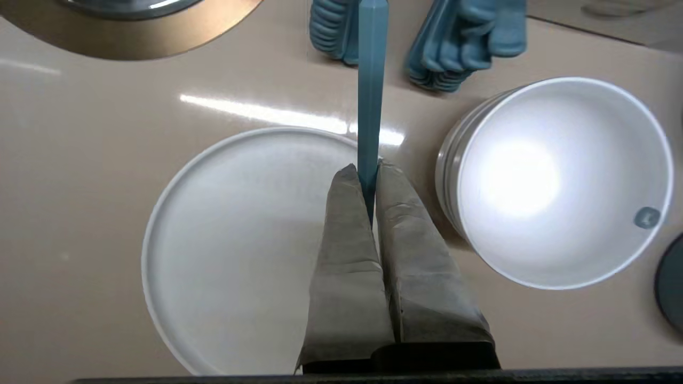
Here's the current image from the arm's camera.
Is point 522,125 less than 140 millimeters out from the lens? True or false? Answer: False
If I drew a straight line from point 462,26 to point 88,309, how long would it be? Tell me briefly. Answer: The distance from point 462,26 to point 88,309 is 361 millimeters.
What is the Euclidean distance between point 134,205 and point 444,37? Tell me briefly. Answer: The Euclidean distance from point 134,205 to point 444,37 measures 261 millimeters.
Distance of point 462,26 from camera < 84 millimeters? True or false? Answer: False
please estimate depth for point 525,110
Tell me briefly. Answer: From the lens, point 525,110 is about 219 millimeters away.
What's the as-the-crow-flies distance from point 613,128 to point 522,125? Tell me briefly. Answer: The estimated distance from point 522,125 to point 613,128 is 50 millimeters.
